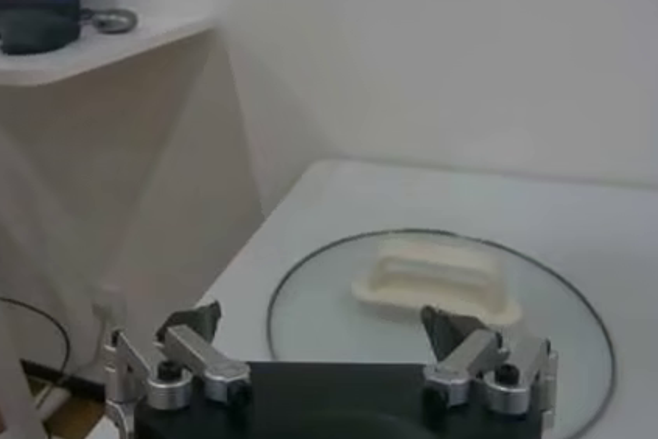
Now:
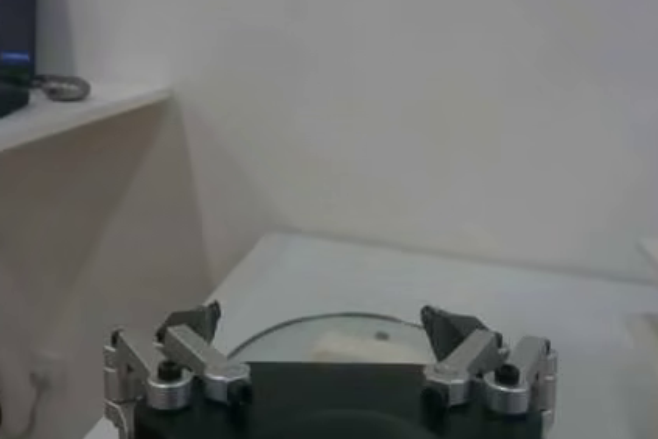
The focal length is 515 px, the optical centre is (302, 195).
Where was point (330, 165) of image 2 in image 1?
[378, 88]
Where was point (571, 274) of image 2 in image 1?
[630, 188]
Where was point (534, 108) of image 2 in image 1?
[594, 14]
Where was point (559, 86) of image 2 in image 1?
out of view
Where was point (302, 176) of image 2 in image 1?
[349, 101]
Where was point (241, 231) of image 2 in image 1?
[290, 160]
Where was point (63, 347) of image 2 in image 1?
[122, 281]
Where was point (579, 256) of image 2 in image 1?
[638, 169]
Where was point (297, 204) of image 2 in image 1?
[345, 130]
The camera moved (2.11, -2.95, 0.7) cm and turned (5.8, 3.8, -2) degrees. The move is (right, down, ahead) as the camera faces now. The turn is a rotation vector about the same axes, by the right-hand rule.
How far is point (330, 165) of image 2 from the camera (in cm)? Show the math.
Same point in image 1: (378, 88)
Lens distortion: small
Corrected for the turn = (378, 88) rotated by (-5.8, -3.8, 2) degrees = (345, 144)
Parallax in y = 144 − 165 = -21 px
Pixels from centre = 144 − 195 = -51 px
Depth = (focal length × move down − pixels from centre × move ahead) / parallax = (515 × (-2.95) − (-51) × 0.7) / (-21) = (-1519.25 − (-35.7)) / (-21) = -1483.55 / (-21) = 70.6 cm
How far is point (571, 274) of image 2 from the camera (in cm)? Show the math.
Same point in image 1: (630, 188)
Lens distortion: small
Corrected for the turn = (630, 188) rotated by (-5.8, -3.8, 2) degrees = (584, 250)
Parallax in y = 250 − 274 = -24 px
Pixels from centre = 250 − 195 = 55 px
Depth = (focal length × move down − pixels from centre × move ahead) / parallax = (515 × (-2.95) − 55 × 0.7) / (-24) = (-1519.25 − 38.5) / (-24) = -1557.75 / (-24) = 64.9 cm
